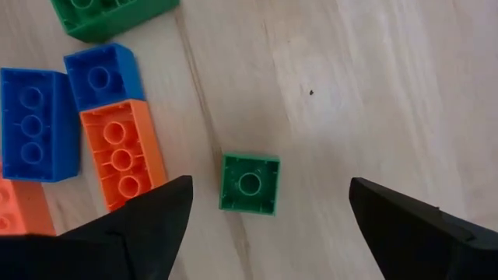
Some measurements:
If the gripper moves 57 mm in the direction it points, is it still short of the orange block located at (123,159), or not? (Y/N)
N
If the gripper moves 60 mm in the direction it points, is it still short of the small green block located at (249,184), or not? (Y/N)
N
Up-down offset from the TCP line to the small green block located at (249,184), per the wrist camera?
Down by 19 mm
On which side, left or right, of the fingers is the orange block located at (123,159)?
Left
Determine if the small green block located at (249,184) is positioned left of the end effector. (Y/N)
Y
